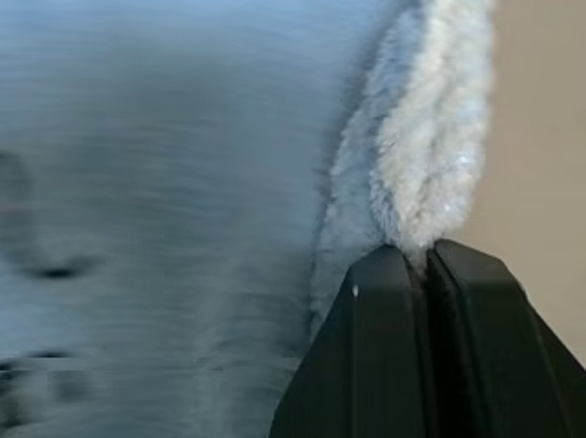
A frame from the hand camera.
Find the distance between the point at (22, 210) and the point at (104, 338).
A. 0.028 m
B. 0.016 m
A
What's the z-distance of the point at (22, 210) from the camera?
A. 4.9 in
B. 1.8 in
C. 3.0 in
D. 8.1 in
A
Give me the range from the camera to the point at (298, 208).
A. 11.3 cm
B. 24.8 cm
A
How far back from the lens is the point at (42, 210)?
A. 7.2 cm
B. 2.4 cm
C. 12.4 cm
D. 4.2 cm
C
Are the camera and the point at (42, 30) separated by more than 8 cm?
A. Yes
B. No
A
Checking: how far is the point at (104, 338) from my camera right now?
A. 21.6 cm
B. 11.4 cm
B
